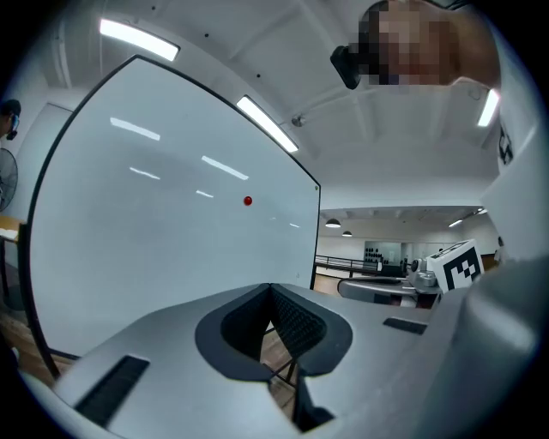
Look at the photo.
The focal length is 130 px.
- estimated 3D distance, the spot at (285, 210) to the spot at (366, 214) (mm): 5413
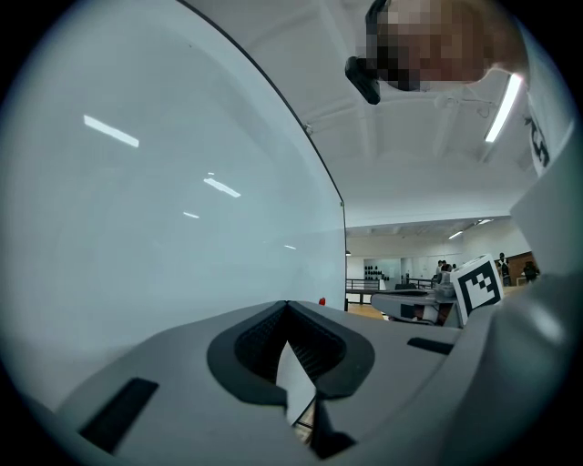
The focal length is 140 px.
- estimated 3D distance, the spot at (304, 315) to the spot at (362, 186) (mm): 2700
